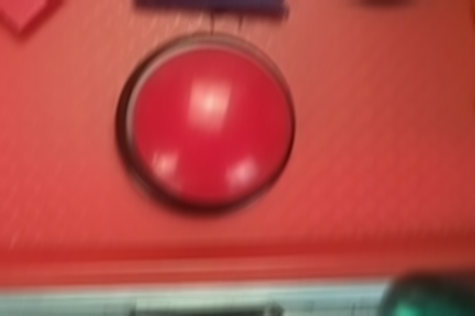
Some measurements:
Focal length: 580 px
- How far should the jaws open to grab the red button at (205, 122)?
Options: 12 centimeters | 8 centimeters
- 8 centimeters
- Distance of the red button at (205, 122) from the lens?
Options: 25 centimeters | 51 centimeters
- 25 centimeters
